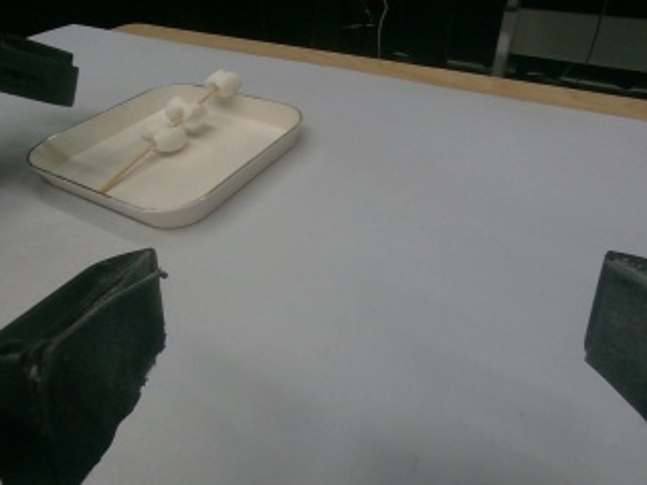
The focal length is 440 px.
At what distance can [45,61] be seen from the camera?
267 mm

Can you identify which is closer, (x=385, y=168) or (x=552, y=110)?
(x=385, y=168)

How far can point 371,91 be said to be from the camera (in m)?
0.396

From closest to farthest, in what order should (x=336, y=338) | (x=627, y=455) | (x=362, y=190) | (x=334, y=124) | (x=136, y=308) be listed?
(x=136, y=308) → (x=627, y=455) → (x=336, y=338) → (x=362, y=190) → (x=334, y=124)

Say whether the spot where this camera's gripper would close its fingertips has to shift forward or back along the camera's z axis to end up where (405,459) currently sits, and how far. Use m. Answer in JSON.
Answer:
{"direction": "forward", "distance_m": 0.042}

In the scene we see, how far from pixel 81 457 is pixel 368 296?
0.161 meters

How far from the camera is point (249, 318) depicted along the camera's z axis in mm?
206

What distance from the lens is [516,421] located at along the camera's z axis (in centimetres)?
16.3

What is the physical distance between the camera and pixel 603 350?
83mm

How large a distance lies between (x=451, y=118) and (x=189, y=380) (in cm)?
28.0

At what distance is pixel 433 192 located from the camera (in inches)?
10.79

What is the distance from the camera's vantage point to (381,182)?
0.937 ft

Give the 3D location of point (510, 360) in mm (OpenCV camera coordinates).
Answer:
(78, 49, 182)

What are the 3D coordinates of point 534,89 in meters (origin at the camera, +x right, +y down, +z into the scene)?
(0.208, -0.150, 0.428)

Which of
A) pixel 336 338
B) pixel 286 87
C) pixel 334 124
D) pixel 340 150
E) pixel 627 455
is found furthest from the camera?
pixel 286 87

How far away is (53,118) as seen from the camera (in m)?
0.382

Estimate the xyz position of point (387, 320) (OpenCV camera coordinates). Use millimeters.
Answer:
(29, 36, 202)

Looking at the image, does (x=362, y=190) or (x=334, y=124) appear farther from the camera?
(x=334, y=124)

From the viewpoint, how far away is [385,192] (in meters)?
0.276

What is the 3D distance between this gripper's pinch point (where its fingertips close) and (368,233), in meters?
0.137

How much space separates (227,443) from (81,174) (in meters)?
0.229

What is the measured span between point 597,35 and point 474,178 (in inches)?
59.33

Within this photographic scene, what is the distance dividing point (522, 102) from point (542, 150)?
83mm

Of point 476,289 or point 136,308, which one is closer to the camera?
point 136,308

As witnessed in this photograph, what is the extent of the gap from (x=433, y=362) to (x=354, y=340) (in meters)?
0.035

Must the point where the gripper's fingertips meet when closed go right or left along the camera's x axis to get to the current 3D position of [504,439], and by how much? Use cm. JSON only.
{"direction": "right", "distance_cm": 5.5}

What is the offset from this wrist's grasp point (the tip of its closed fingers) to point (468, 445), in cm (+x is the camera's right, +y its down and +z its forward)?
(4.2, 6.7, 4.5)
